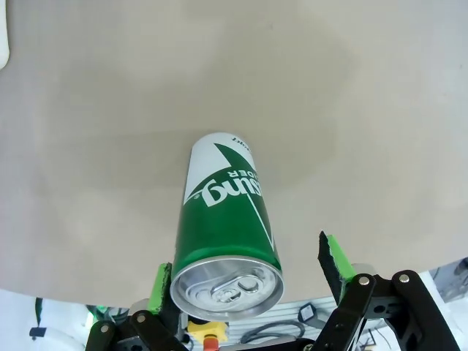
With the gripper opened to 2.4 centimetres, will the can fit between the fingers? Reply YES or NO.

NO.

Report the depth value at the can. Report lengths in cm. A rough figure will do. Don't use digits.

Ten centimetres.

